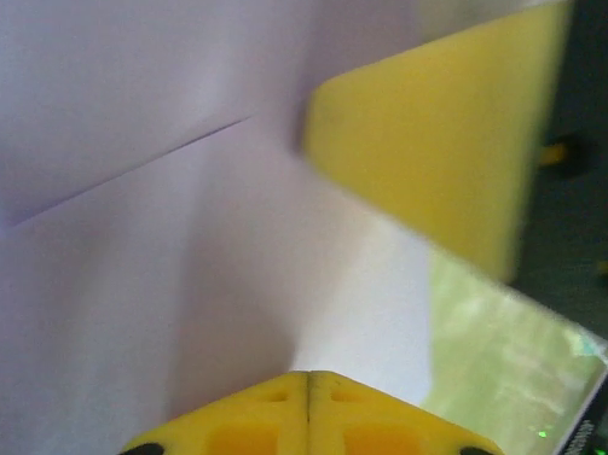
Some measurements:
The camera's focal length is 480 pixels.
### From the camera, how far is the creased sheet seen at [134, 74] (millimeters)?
62 mm

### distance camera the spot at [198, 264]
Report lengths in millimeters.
77 mm

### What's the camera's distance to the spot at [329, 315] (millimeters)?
104 mm

